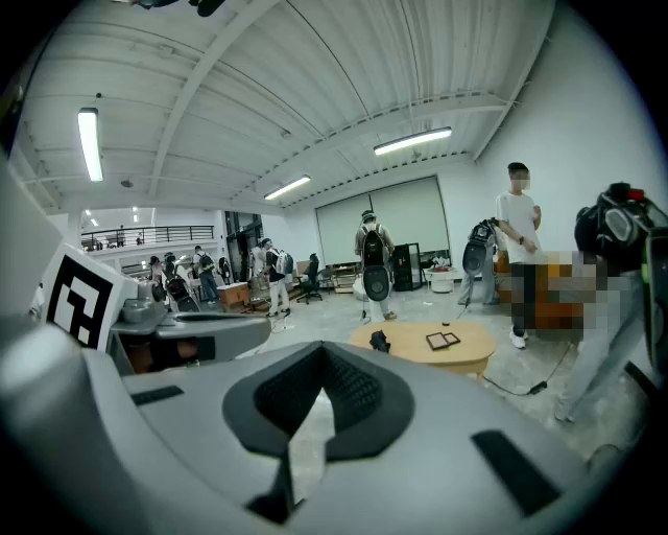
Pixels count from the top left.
What's the depth of the umbrella at (379, 342) in this frame, in m? Answer in JSON.
Answer:
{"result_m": 0.89}
Between the table at (463, 344) and the surface at (398, 305), what's closest to the camera? Answer in JSON.
Answer:
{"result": "table at (463, 344)"}
In this picture, how far from the camera is the surface at (288, 172), in m? Answer in JSON.
Answer:
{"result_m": 2.78}
Is the surface at (397, 280) or is the surface at (357, 264) the farther one from the camera? Answer in JSON.
Answer:
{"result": "surface at (357, 264)"}
